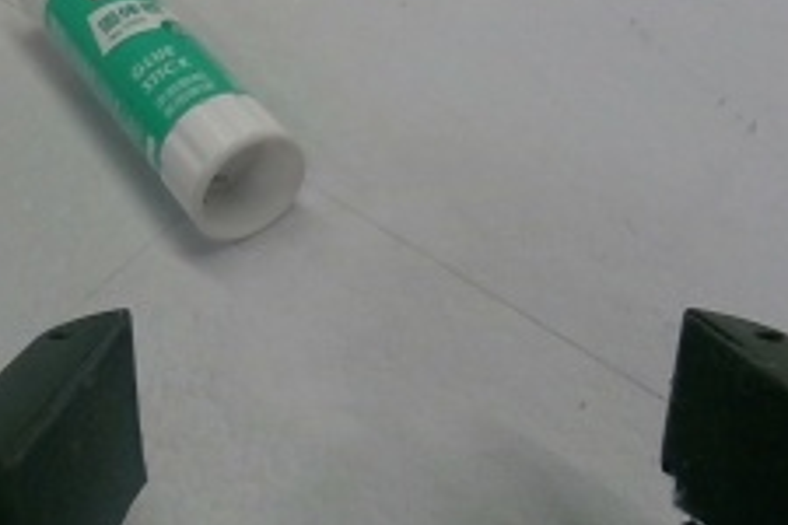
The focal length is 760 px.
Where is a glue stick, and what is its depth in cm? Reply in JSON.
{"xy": [218, 148], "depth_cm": 14.0}
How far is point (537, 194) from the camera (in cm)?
16.1
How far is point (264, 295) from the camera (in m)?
0.151
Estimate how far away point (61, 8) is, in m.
0.167
